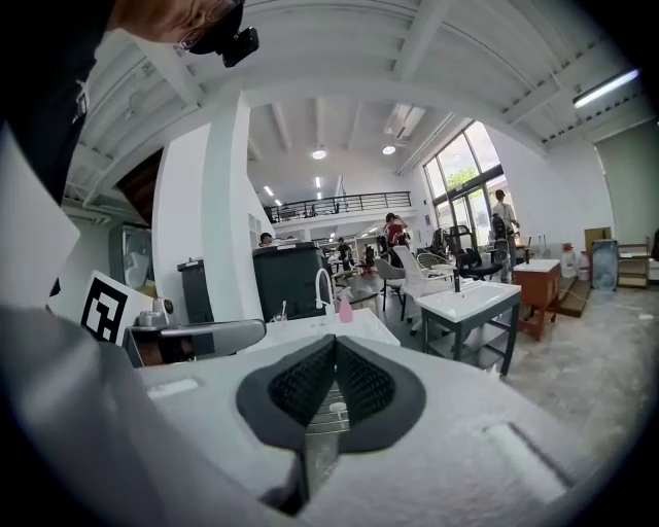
Compared with the pink bottle at pixel column 347, row 311, the surface at column 345, row 178 is farther from the lens by 5.55 m.
When the surface at column 422, row 140 and the surface at column 382, row 270 are compared by camera distance, the farther is the surface at column 422, row 140.
From the viewpoint of this photo, the surface at column 402, row 130 is 4.11 m away.
The surface at column 434, row 337 appears at a camera distance of 1.19 m.
From the lens, the surface at column 296, row 222 is about 6.50 m away.
